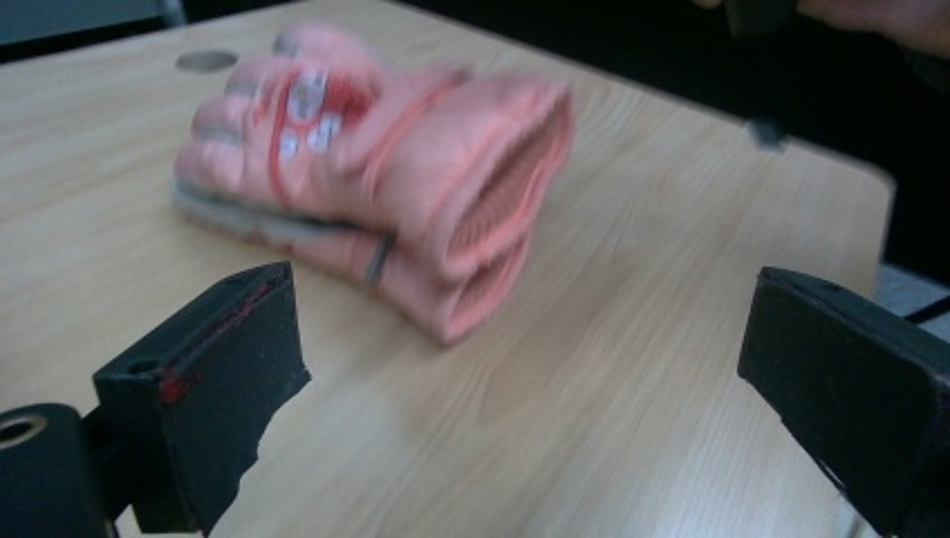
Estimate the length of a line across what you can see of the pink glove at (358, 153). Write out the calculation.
Actual span ≈ 16.0 cm
Opposite edges: (222, 97), (529, 223)
Apparent span = sqrt((529 - 222)^2 + (223 - 97)^2) = 332 px
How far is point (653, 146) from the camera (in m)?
0.378
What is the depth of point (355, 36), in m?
0.495
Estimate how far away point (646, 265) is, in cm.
27.6
